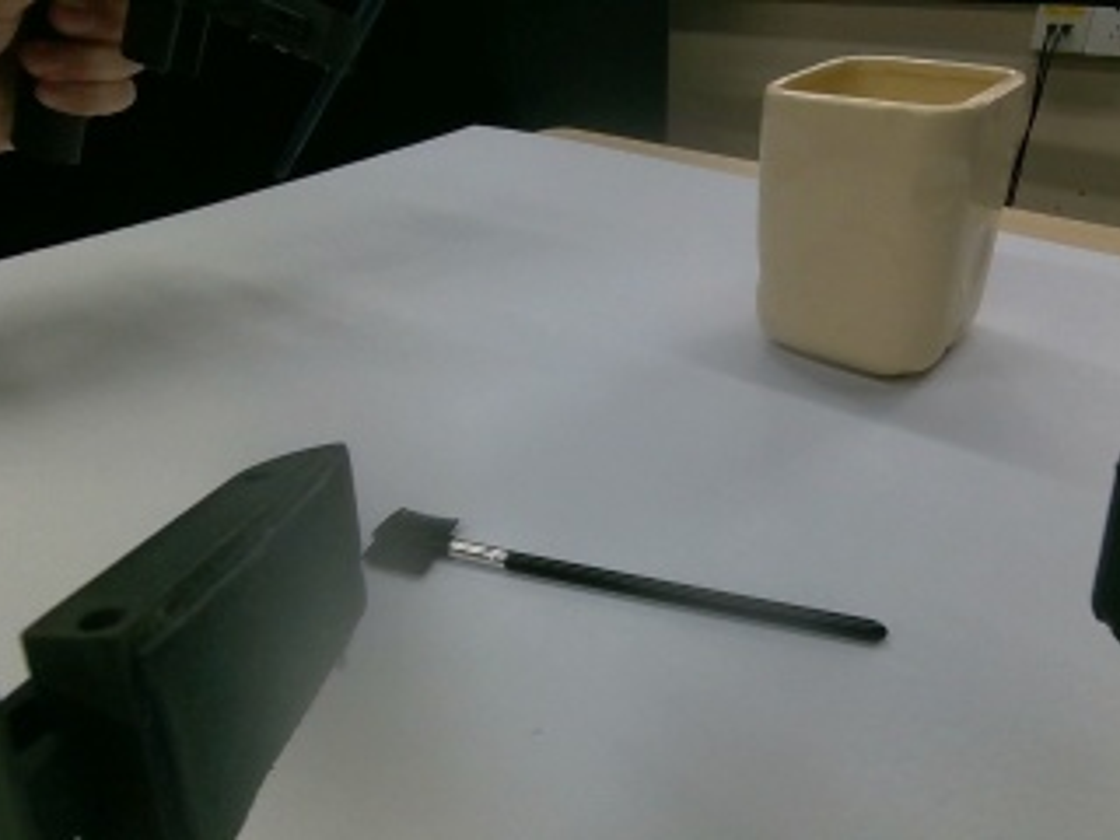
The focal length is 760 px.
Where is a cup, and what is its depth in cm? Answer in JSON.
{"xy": [887, 131], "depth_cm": 26.1}
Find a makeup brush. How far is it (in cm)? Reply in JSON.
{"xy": [418, 540], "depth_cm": 25.1}
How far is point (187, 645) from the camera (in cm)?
5.7
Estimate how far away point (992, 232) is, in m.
0.32
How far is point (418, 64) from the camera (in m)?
1.09
